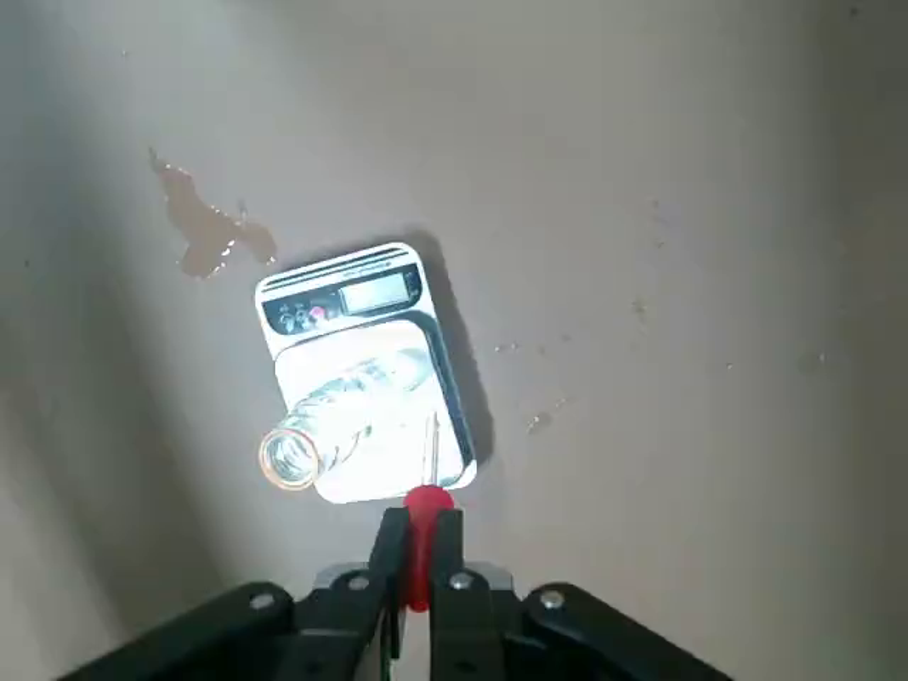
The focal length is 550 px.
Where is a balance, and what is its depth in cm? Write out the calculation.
Pixel: (351, 329)
Edges: (314, 264), (379, 498)
Size in pixels = √((379 − 314)² + (498 − 264)²) = 243 px
Physical size ≈ 20.1 cm
Distance from the camera = focal length × physical size / size in pixels = 550 × 20.1 / 243 = 45.5 cm
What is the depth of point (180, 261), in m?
0.483
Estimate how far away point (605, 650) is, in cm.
8.7
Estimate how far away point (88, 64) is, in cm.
45.6
